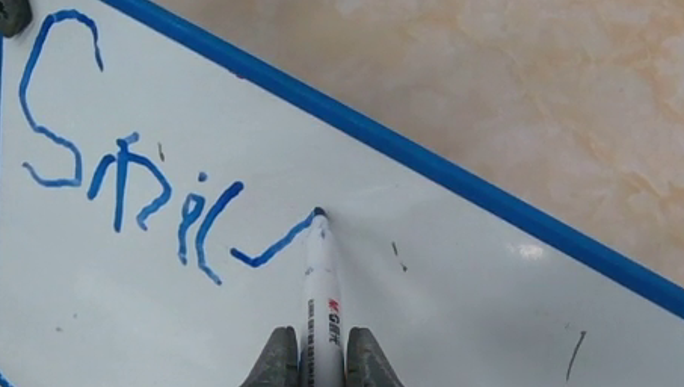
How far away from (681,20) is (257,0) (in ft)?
0.843

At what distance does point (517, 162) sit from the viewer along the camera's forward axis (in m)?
0.372

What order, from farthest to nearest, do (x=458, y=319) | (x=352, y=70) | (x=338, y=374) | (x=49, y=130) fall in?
1. (x=352, y=70)
2. (x=49, y=130)
3. (x=458, y=319)
4. (x=338, y=374)

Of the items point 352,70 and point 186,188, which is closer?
point 186,188

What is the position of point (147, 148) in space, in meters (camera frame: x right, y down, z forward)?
(-0.064, -0.014, 0.217)

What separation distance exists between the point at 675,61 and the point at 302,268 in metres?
0.295

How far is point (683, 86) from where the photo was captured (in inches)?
15.30

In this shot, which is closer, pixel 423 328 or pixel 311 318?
pixel 311 318

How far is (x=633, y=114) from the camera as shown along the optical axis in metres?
0.383

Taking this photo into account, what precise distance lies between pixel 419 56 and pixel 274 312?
8.53 inches

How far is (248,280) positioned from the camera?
22.5cm

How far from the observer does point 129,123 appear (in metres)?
0.214

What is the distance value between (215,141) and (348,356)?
10.8 cm

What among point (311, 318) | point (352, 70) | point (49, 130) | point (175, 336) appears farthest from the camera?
point (352, 70)

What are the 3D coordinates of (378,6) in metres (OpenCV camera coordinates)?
(0.022, -0.111, 0.403)

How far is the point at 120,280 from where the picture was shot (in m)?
0.250

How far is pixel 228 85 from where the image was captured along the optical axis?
0.640 ft

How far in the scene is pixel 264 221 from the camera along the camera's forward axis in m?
0.212

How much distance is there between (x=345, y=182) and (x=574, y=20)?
26.8 centimetres

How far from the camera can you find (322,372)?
108 mm

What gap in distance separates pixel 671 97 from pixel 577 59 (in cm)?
5.9

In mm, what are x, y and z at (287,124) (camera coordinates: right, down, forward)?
(-16, -20, 194)

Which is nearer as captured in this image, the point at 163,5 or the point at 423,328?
the point at 423,328
